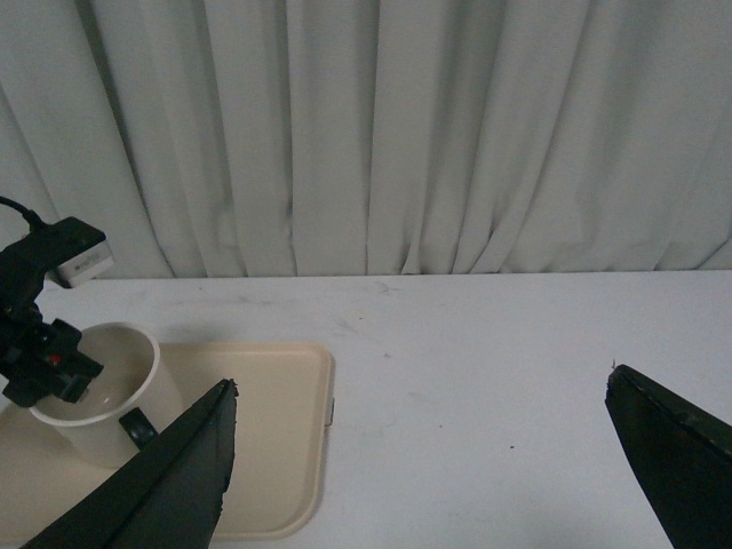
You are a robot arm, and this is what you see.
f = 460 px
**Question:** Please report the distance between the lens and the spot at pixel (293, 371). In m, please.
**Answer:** 0.481 m.

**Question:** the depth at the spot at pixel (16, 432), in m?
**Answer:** 0.412 m.

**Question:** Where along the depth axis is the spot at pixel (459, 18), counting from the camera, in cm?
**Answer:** 46.2 cm.

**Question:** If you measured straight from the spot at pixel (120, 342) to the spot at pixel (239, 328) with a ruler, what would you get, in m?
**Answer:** 0.167 m.

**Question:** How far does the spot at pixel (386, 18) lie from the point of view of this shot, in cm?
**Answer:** 44.4 cm.

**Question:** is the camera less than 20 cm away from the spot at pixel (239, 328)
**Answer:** No.

